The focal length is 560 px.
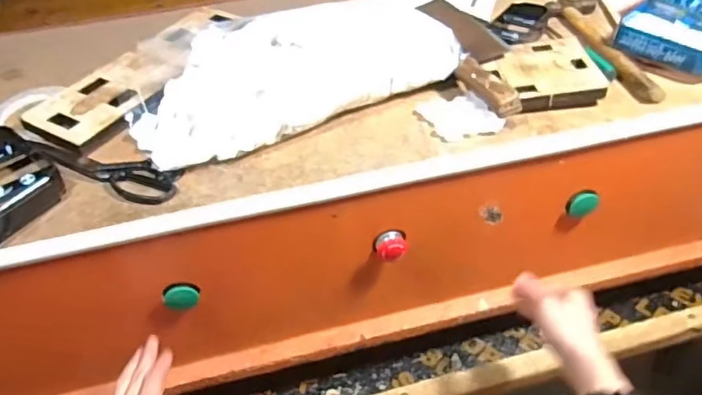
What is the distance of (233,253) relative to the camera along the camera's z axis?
2.121 ft

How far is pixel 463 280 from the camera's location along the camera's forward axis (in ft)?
2.468

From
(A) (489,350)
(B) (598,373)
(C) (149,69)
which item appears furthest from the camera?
(A) (489,350)

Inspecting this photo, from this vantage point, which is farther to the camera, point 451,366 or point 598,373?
point 451,366

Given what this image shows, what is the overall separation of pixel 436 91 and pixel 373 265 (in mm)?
246

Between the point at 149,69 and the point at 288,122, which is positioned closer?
the point at 288,122

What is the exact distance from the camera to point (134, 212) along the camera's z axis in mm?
597

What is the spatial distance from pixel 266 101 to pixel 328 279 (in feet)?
0.753

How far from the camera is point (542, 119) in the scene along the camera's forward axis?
0.697 meters

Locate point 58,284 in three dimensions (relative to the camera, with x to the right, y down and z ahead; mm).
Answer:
(-331, 99, 619)

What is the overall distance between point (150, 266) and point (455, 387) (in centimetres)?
46.0

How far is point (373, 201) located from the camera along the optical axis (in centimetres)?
63.4

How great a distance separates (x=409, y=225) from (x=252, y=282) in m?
0.206

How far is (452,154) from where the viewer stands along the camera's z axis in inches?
25.64

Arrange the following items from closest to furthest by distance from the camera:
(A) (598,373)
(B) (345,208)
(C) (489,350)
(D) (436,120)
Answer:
(A) (598,373), (B) (345,208), (D) (436,120), (C) (489,350)

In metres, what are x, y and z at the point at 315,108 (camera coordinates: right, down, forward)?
(-0.044, -0.107, 0.680)

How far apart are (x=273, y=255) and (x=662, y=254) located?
23.57 inches

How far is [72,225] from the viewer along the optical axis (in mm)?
584

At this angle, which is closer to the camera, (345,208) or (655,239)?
(345,208)

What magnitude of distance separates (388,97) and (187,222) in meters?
0.306

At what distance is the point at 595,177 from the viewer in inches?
27.99

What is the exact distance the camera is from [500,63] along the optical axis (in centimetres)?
75.0

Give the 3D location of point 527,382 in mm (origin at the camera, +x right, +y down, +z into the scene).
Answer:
(256, 270, 802)
